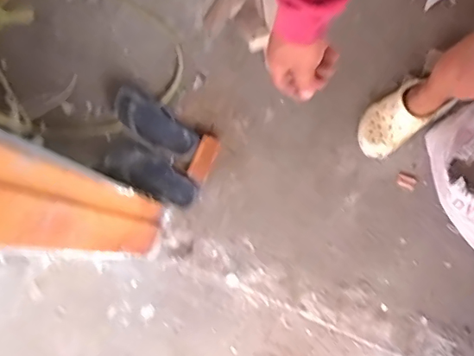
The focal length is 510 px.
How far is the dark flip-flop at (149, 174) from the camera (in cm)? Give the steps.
Endpoints: (107, 151), (196, 196)
Physical span ≈ 23.7 cm
Span in the image = √((196 - 107)² + (196 - 151)²) = 100 px
Depth = focal length × physical span / span in the image = 510 × 23.7 / 100 = 120.9 cm
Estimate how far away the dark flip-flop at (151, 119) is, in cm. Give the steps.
Endpoints: (116, 95), (191, 151)
Physical span ≈ 23.1 cm
Span in the image = √((191 - 116)² + (151 - 95)²) = 94 px
Depth = focal length × physical span / span in the image = 510 × 23.1 / 94 = 125.3 cm
